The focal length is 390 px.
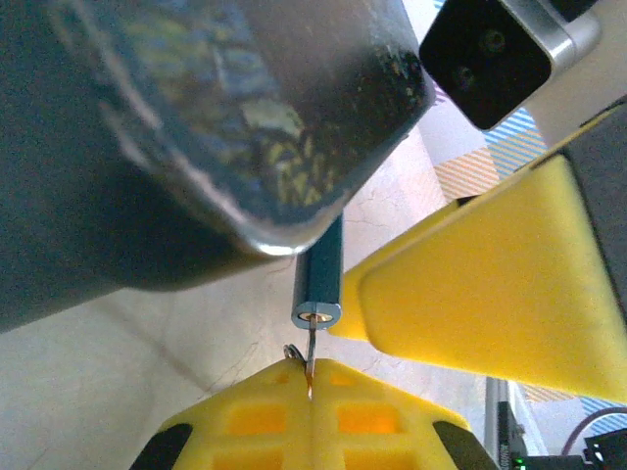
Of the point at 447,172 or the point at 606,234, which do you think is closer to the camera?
the point at 606,234

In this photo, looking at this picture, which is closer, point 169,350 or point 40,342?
point 40,342

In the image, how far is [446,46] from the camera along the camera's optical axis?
0.441 ft

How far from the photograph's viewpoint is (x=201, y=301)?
4.66 inches

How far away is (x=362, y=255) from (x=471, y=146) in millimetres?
453

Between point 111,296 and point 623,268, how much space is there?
0.331 ft

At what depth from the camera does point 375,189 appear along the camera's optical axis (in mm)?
298

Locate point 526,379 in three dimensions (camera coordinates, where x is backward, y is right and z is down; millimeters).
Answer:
(-55, 32, 21)

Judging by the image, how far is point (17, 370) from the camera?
0.243ft

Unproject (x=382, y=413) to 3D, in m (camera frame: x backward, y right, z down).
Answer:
(-0.071, 0.014, 0.033)

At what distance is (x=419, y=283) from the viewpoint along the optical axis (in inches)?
2.57

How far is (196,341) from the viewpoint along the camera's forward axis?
0.112 meters

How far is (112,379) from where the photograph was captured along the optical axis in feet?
0.290

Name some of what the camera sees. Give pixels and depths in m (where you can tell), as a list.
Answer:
- padlock [320, 275]: 0.094 m
- key [312, 343]

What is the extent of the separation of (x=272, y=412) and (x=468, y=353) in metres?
0.037

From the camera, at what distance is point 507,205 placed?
5.6 cm

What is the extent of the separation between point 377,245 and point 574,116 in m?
0.156
